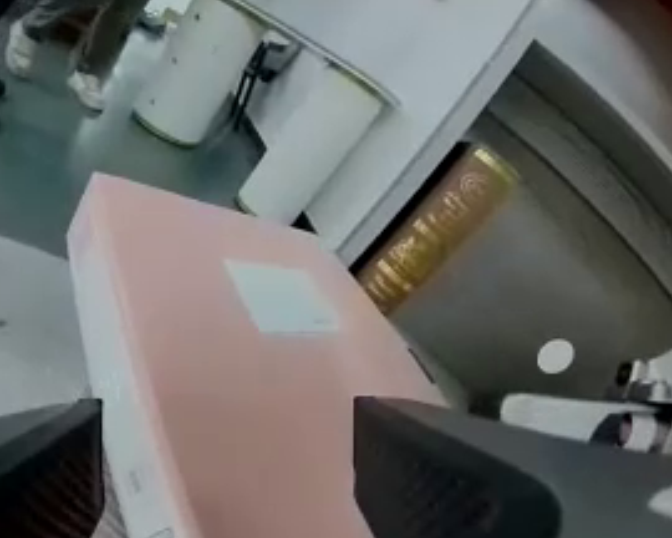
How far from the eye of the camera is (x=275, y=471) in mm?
138

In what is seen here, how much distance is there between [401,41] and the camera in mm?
1599

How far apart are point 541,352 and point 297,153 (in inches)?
45.99

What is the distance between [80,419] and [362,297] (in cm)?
26.7

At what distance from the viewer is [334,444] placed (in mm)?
171

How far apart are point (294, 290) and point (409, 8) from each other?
1.905 m

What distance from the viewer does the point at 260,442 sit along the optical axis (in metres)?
0.144

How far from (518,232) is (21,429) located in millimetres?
498

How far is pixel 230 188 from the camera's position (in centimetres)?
171.0

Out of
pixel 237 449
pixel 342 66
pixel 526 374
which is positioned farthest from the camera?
pixel 342 66

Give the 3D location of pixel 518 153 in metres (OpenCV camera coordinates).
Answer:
(0.217, -0.128, 0.429)

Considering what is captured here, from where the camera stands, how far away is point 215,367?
15.5 centimetres

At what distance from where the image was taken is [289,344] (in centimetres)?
20.3

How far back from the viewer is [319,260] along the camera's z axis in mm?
316

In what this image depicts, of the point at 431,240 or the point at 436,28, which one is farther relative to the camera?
the point at 436,28

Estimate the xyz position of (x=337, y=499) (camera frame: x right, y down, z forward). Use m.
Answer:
(0.005, 0.095, 0.148)

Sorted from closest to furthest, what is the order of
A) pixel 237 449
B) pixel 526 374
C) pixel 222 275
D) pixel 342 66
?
1. pixel 237 449
2. pixel 222 275
3. pixel 526 374
4. pixel 342 66

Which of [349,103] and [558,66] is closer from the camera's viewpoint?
[558,66]

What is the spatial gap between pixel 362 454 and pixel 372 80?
1.495 m

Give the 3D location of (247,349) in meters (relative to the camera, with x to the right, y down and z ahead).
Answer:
(-0.041, 0.040, 0.176)

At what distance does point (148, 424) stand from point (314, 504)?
0.072m

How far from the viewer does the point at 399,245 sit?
0.336 m

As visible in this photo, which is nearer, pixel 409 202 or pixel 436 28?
pixel 409 202
